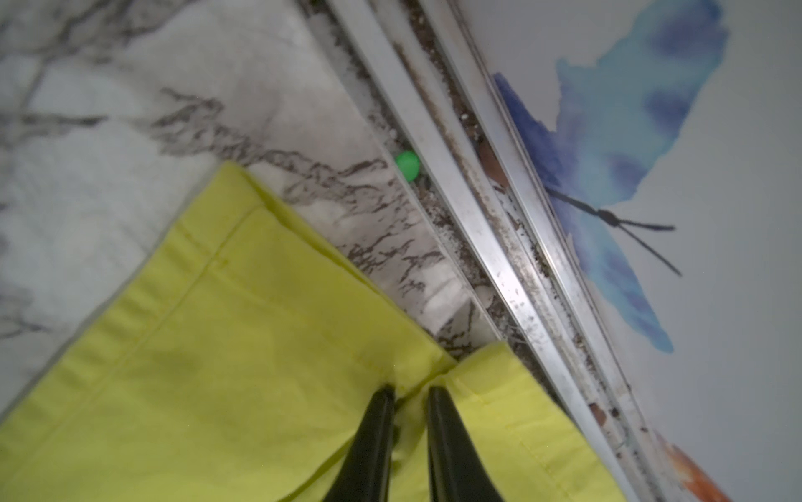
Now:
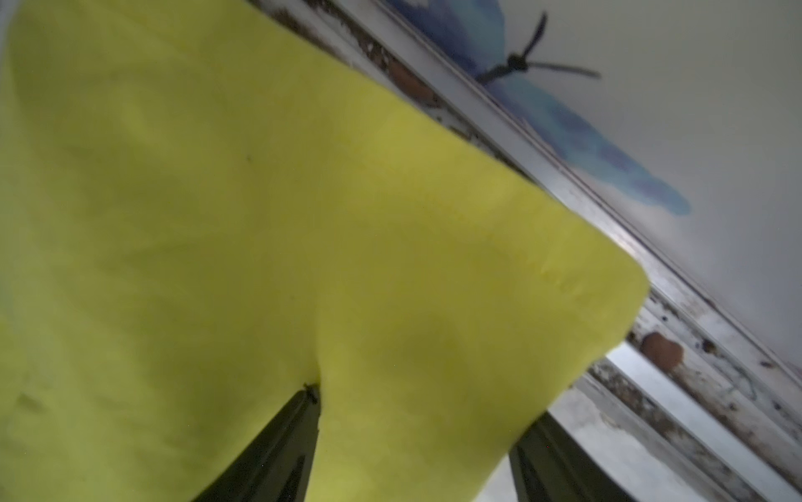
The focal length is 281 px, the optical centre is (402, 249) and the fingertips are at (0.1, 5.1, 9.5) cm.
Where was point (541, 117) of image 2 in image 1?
[593, 250]
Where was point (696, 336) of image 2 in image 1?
[610, 404]
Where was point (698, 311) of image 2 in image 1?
[622, 391]
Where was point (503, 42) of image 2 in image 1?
[611, 203]
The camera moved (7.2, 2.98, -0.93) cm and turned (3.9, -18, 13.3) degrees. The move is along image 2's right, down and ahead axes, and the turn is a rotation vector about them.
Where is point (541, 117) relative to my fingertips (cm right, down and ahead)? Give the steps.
Same point in image 1: (593, 250)
Lens distortion: small
Without the rotation = (593, 250) rotated by (-3.9, 18, -13.3) degrees = (757, 201)
Shift in x = 757 − 541 = 216 px
Pixels from centre = 757 − 402 = 355 px
Depth = (focal length × move right − pixels from centre × move ahead) / shift = (281 × 7.2 − 355 × (-0.93)) / 216 = (2023.2 − (-330.15)) / 216 = 2353.35 / 216 = 10.9 cm
Right of the camera ≈ 5.4 cm
Down from the camera ≈ -4.8 cm
Offset = (right, down, depth) − fingertips = (5.4, -4.8, 10.9) − (0.1, 5.1, 9.5) = (5.3, -9.9, 1.4) cm
Between the fingers? no
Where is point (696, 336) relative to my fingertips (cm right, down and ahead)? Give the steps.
Same point in image 1: (610, 404)
Lens distortion: small
Without the rotation = (610, 404) rotated by (-3.9, 18, -13.3) degrees = (869, 412)
Shift in x = 869 − 696 = 173 px
Pixels from centre = 869 − 402 = 467 px
Depth = (focal length × move right − pixels from centre × move ahead) / shift = (281 × 7.2 − 467 × (-0.93)) / 173 = (2023.2 − (-434.31)) / 173 = 2457.51 / 173 = 14.2 cm
Right of the camera ≈ 14.9 cm
Down from the camera ≈ 4.1 cm
Offset = (right, down, depth) − fingertips = (14.9, 4.1, 14.2) − (0.1, 5.1, 9.5) = (14.8, -1.0, 4.7) cm
Between the fingers? no
